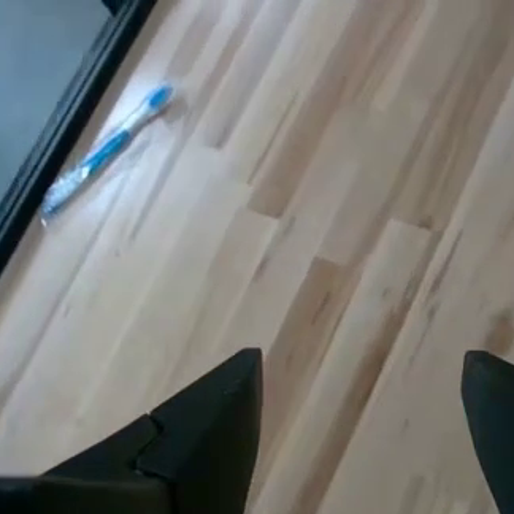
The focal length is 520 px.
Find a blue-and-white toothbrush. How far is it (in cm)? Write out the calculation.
Location: (65, 187)
Edge pixels: (41, 212), (170, 87)
Span in the image = sqrt((170 - 41)^2 + (212 - 87)^2) = 180 px
True span ≈ 18.5 cm
Distance = focal length * true span / span in the image = 520 * 18.5 / 180 = 53.4 cm
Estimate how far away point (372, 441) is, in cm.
35.6
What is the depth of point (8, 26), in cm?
228.3
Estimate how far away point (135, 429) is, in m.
0.071
